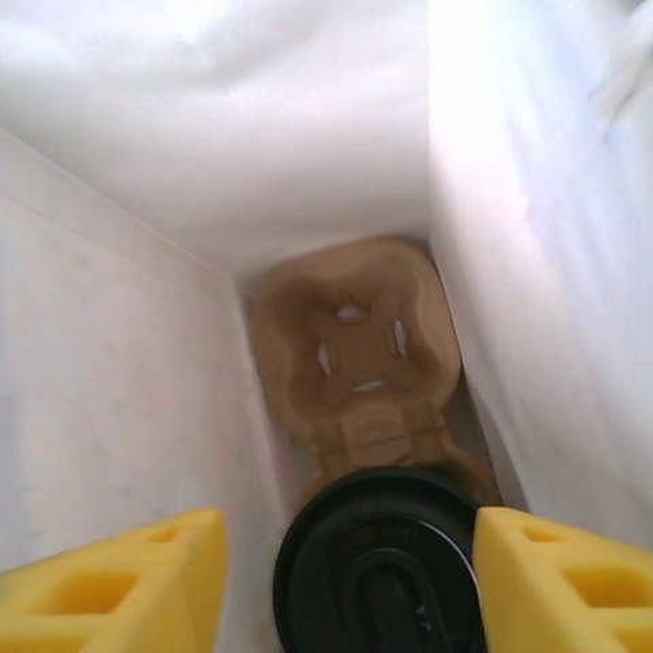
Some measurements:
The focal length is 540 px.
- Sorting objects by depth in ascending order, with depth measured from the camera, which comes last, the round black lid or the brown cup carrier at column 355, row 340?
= the brown cup carrier
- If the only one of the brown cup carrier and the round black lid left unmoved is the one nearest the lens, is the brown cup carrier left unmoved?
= no
